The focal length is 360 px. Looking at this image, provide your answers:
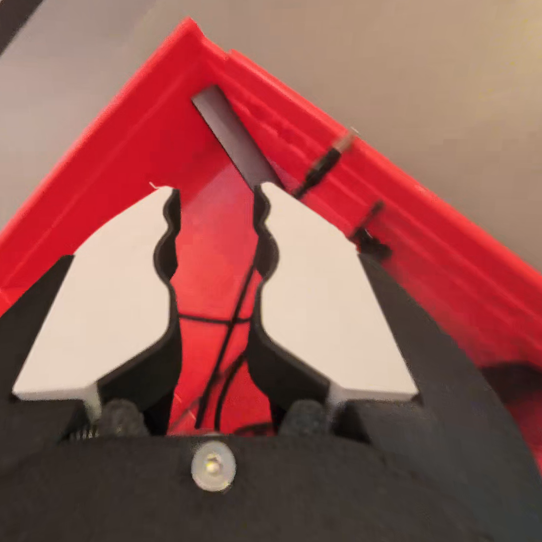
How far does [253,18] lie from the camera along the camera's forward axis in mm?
274

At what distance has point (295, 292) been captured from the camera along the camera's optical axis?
0.277 feet

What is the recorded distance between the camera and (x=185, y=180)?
0.913 feet

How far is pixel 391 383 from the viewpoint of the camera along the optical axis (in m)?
0.071

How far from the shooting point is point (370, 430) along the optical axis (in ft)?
0.211

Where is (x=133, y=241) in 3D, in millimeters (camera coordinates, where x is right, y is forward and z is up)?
(-38, 92, 9)

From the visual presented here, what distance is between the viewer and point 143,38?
11.11 inches

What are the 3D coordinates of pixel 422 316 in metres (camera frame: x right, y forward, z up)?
(0.031, 0.084, -0.008)

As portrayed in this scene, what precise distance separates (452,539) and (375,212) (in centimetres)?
17.2

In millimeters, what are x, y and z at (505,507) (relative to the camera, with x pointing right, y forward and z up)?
(30, 60, -31)

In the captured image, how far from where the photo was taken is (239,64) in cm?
17.5

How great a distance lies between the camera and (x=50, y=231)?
0.208 metres

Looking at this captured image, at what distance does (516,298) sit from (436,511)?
16.3 centimetres

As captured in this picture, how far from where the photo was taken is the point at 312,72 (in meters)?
0.271
